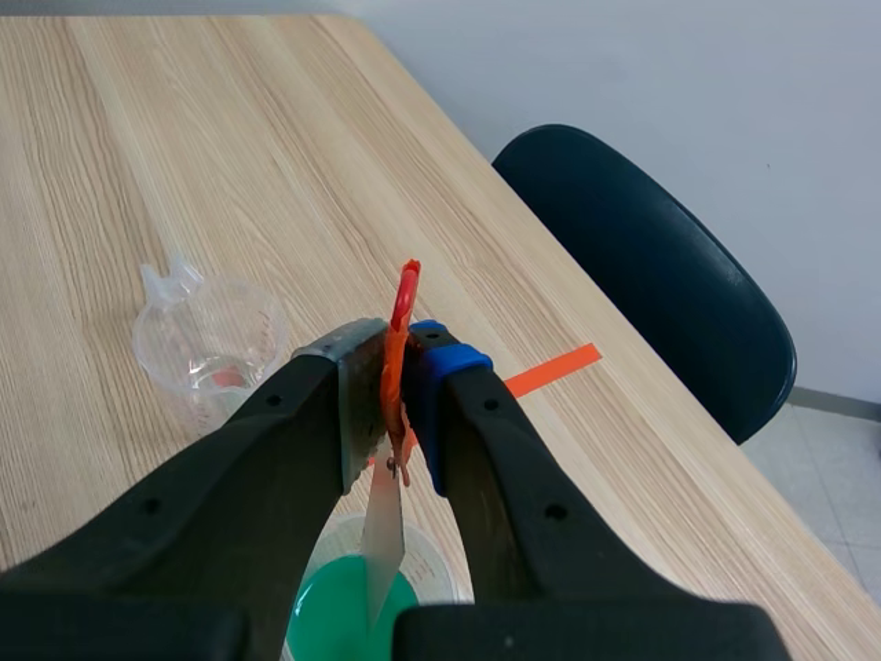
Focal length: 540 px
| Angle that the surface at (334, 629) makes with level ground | 14° |
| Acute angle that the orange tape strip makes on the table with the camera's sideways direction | 31° |
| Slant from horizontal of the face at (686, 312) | 59° |
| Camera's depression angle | 51° |
